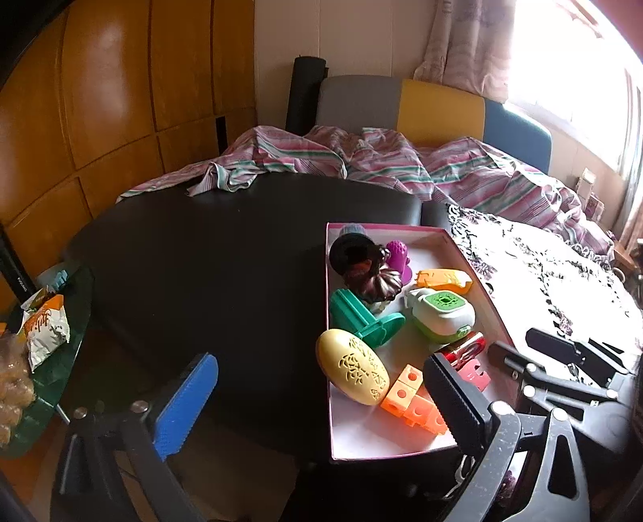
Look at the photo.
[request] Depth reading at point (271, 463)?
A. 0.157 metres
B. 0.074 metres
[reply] A
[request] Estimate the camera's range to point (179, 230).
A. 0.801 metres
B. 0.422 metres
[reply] B
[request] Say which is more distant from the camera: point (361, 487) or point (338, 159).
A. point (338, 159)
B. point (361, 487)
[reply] A
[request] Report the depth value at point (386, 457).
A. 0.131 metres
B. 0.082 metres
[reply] A
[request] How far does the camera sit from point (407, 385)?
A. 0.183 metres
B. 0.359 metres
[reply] A
